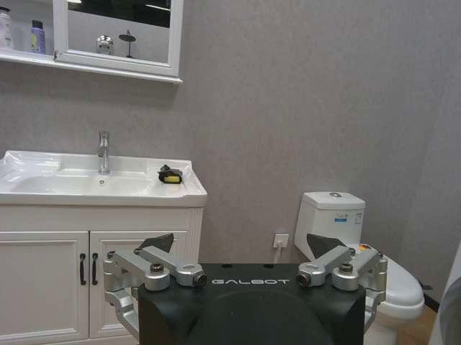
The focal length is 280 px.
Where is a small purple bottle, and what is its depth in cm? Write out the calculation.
Location: (37, 47)
Endpoints: (38, 21), (38, 52)
Span in pixels = 52 − 21 = 31 px
Actual span ≈ 11.9 cm
Depth = focal length × actual span ÷ span in pixels = 280 × 11.9 ÷ 31 = 107.5 cm
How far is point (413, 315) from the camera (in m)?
1.03
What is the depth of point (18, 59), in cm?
104.6
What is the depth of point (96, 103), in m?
1.26
